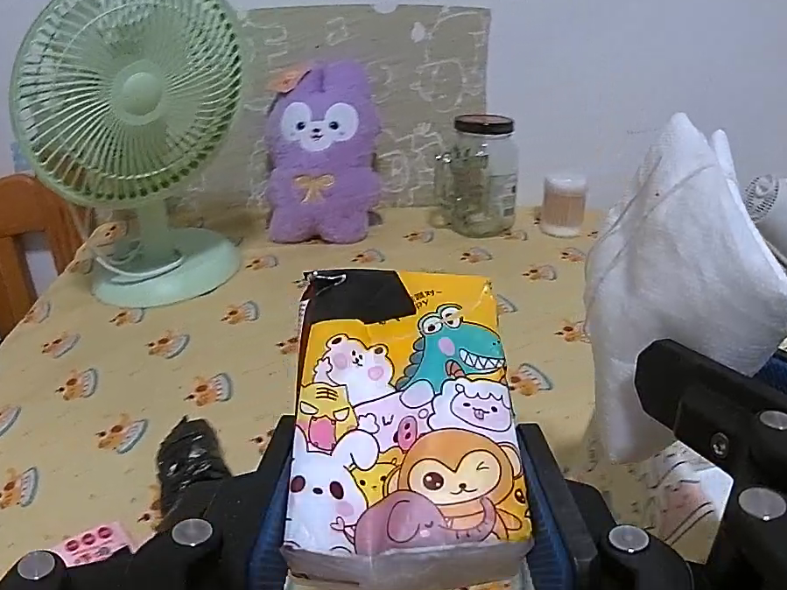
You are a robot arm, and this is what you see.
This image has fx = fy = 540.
Input: Held up as a printed transparency and seen from its printed side, which side of the green fan @ (129, 73) would the purple plush @ (323, 124) be on, right or left?
Options: left | right
Output: right
Input: Measuring x from the photo's centre, increasing to the left, is the green fan @ (129, 73)'s horizontal error positive or negative?
Options: positive | negative
Output: positive
Input: Is it a mistake to try to cover the yellow cartoon-printed tissue pack @ (406, 488) with a cloth cut exactly to the outline of the purple plush @ (323, 124)?
Options: no | yes
Output: no
Input: After exchanging the two side halves of this picture, would the left half contain the white cloth @ (684, 267)?
Options: no | yes
Output: yes
Input: Is a left pan the correct fix for the white cloth @ (684, 267) being off-centre?
Options: no | yes
Output: no
